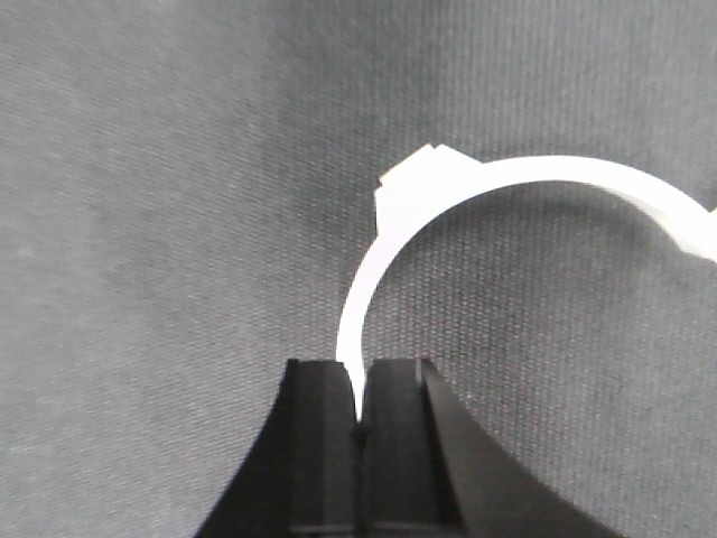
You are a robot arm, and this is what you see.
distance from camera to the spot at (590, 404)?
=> Its depth is about 168 mm.
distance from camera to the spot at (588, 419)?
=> Its depth is about 168 mm.
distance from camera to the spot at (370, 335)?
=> Its depth is about 168 mm.
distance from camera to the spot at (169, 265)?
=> Its depth is about 168 mm.
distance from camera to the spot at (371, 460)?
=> Its depth is about 81 mm.
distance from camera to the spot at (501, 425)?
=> Its depth is about 170 mm.
